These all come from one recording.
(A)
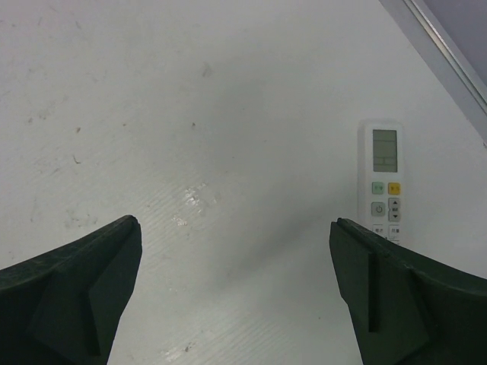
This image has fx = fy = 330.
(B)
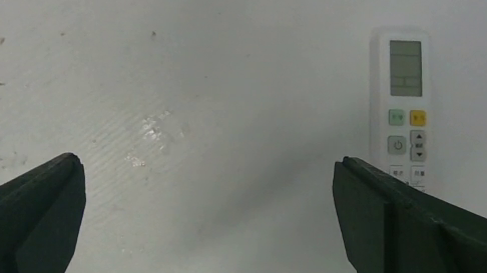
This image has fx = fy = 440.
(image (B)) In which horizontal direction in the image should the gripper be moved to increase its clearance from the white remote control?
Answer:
Left
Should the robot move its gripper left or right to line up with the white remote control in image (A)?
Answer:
Right
